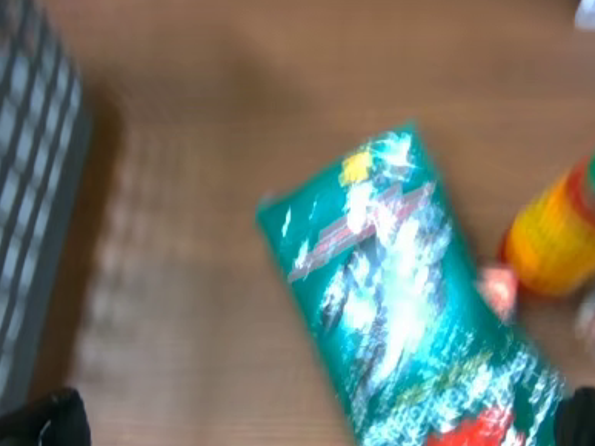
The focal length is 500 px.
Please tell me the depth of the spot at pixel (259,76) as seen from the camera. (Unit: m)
0.46 metres
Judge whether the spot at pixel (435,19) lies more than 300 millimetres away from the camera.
Yes
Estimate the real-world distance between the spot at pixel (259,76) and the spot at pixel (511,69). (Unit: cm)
23 centimetres
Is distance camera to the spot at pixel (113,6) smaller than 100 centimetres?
Yes
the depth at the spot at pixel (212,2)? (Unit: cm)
50 centimetres
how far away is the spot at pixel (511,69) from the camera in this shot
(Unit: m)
0.43 metres
